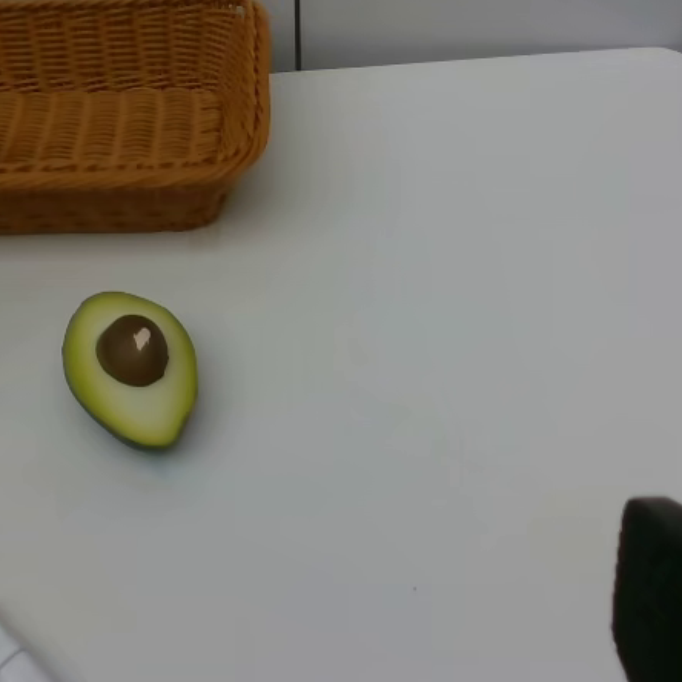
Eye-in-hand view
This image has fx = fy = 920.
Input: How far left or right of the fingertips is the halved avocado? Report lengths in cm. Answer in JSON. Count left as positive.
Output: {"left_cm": 5.1}
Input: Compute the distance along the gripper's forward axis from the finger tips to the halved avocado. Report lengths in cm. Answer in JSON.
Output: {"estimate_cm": 29.9}
